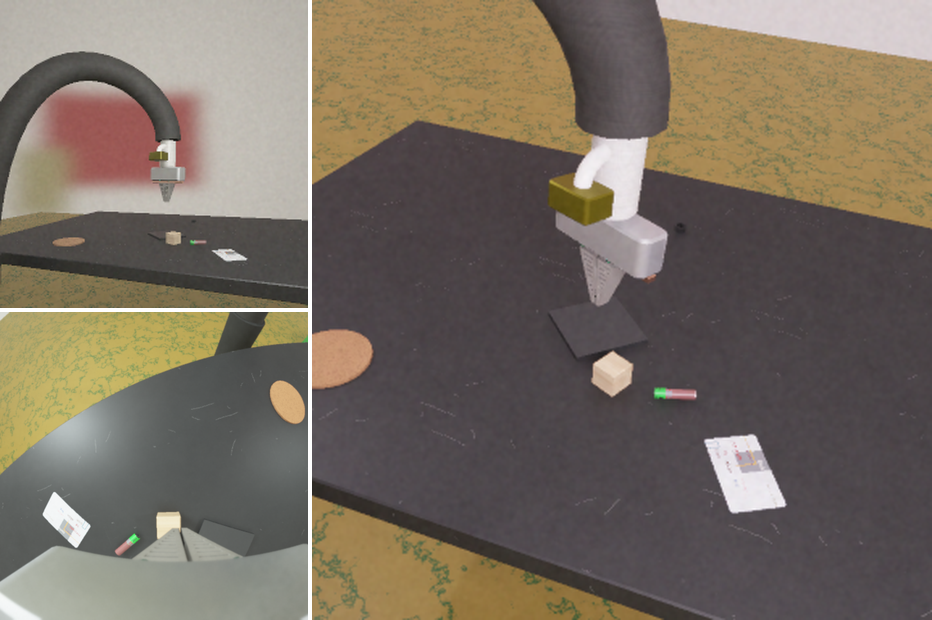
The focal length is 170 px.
### Say how far the battery near x=127, y=544 is from the card near x=65, y=520. (in centimeters)
11 cm

### Say how far the cube near x=167, y=522 is from the coaster near x=287, y=401. (in centimeters)
30 cm

### Say how far the spot at pixel x=231, y=380 is from the spot at pixel x=303, y=348. (in centimeters)
32 cm

### Say how far the spot at pixel x=47, y=503 is from the spot at pixel x=57, y=320. (in centimeters)
211 cm

### Say how far the spot at pixel x=220, y=458 is from the spot at pixel x=114, y=524. (in centimeters)
18 cm

### Find the depth of the cube near x=167, y=522. (in centimeters)
20 cm

### Work out how far the coaster near x=287, y=401 is from the camera's viewpoint. (in centimeters)
22 cm

### Give me the depth of the spot at pixel x=47, y=503. (in centimeters)
24 cm

